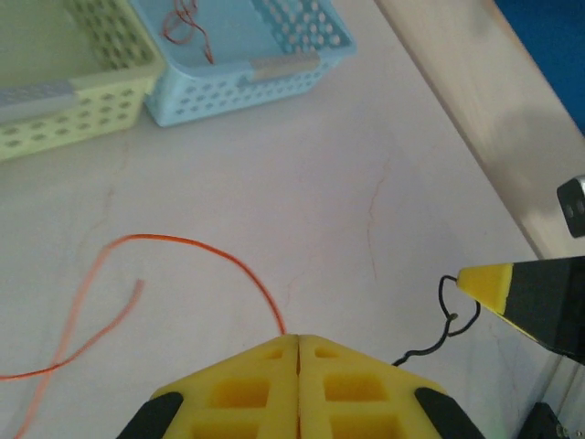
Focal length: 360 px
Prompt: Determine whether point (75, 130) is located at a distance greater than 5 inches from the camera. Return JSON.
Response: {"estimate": true}

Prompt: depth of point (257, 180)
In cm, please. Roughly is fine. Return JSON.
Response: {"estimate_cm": 35}

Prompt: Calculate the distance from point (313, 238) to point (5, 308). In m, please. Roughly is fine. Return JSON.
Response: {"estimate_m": 0.24}

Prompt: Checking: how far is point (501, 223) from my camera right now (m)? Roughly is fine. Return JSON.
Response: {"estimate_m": 0.53}

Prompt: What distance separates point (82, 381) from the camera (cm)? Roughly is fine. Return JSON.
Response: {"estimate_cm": 22}

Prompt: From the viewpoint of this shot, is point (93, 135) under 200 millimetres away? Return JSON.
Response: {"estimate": false}

